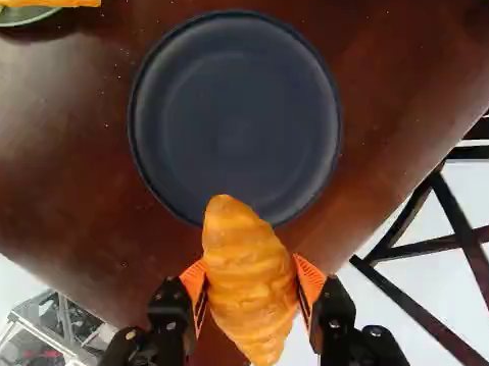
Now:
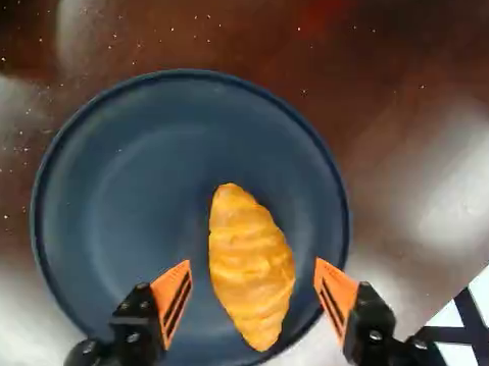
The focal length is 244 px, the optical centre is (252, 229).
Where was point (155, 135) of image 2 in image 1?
[205, 59]
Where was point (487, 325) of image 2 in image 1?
[472, 227]
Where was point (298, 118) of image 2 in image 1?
[301, 38]
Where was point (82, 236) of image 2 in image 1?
[158, 135]
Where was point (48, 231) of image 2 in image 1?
[138, 131]
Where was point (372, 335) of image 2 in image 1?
on the gripper
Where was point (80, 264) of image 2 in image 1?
[157, 156]
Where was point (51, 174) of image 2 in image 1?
[139, 90]
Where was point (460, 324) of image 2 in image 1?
[451, 231]
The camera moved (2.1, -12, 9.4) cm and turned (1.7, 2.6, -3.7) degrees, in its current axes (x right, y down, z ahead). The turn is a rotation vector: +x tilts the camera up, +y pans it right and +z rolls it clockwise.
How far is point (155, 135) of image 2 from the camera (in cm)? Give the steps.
In image 1: (205, 59)
Lens distortion: small
With the camera's turn undone = (205, 59) rotated by (-1.7, -2.6, 3.7) degrees = (205, 65)
Shift in y = 65 - 135 = -70 px
Pixels from centre = 65 - 229 = -164 px
Depth = (focal length * move down - pixels from centre * move ahead) / shift = (244 * (-12) - (-164) * 9.4) / (-70) = (-2928 - (-1541.6)) / (-70) = -1386.4 / (-70) = 19.8 cm
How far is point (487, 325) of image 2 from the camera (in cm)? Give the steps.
In image 1: (472, 227)
Lens distortion: too large to triangulate
Depth: about 38.1 cm
